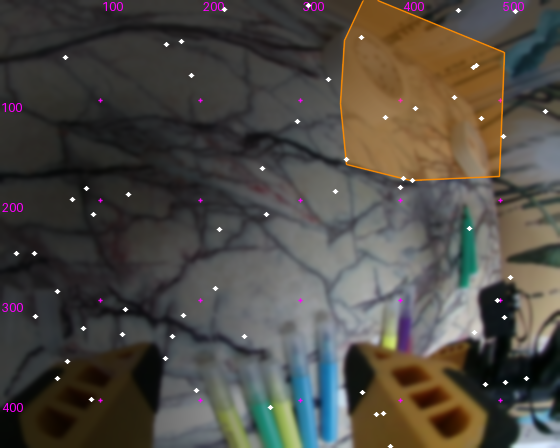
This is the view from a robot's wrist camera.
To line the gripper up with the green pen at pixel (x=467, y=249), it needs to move 0.35 m right.
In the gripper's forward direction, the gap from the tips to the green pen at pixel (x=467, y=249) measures 0.22 m.
